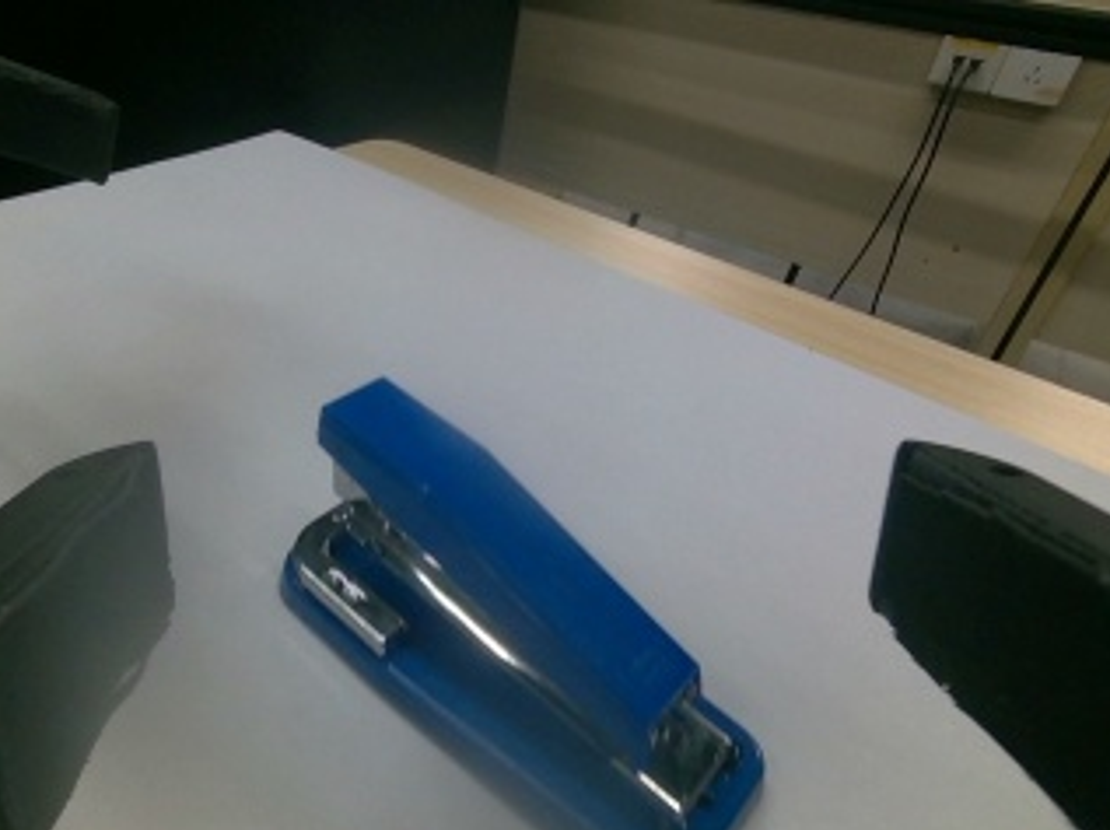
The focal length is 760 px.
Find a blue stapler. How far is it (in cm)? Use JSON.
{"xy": [442, 583], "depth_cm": 19.5}
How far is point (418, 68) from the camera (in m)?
1.10
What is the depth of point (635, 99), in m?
1.43
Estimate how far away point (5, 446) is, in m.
0.27
